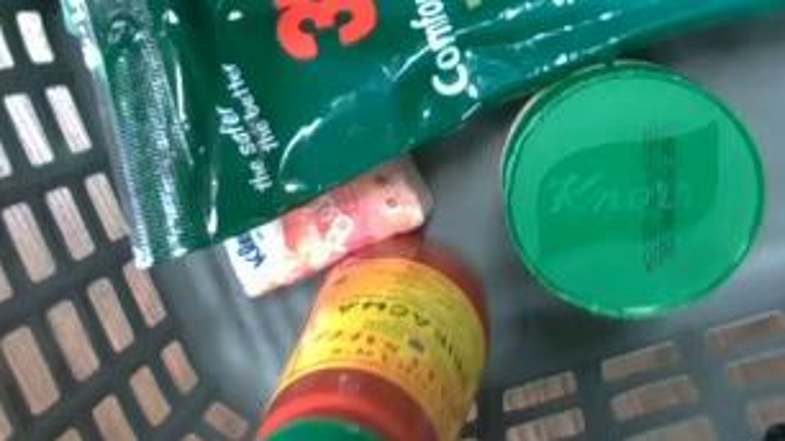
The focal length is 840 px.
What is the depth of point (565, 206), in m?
0.219
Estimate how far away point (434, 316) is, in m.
0.228
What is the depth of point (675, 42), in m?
0.285
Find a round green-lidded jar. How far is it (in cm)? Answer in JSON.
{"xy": [632, 193], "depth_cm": 21.5}
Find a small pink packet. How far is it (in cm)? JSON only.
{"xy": [319, 234], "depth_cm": 29.4}
